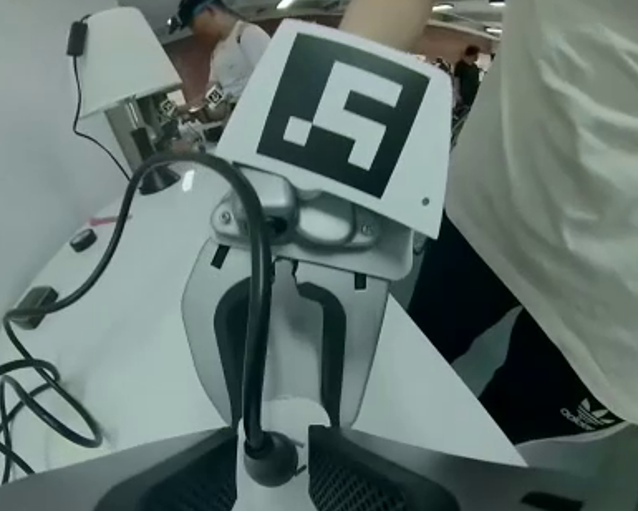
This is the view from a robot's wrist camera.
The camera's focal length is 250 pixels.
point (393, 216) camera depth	4 in
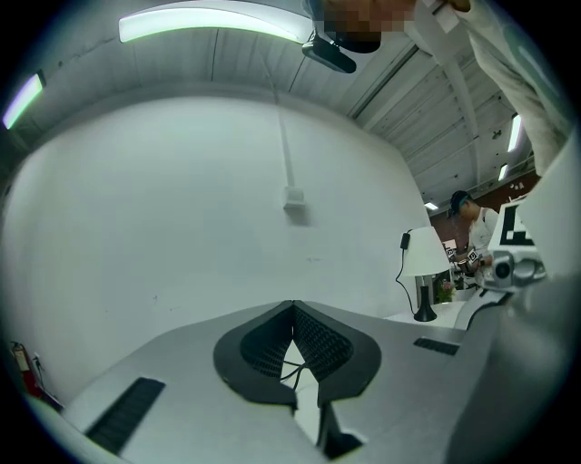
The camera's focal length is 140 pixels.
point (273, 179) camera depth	23 in
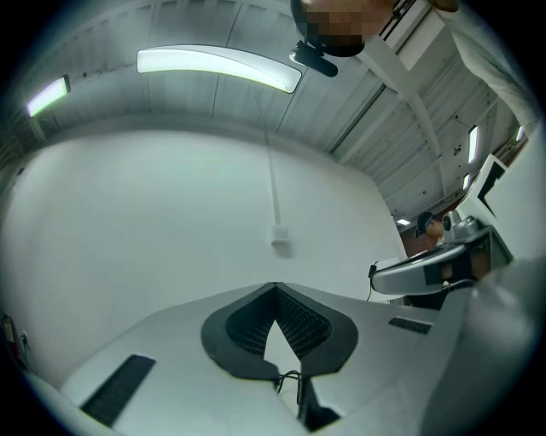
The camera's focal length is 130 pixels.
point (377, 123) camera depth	39 in
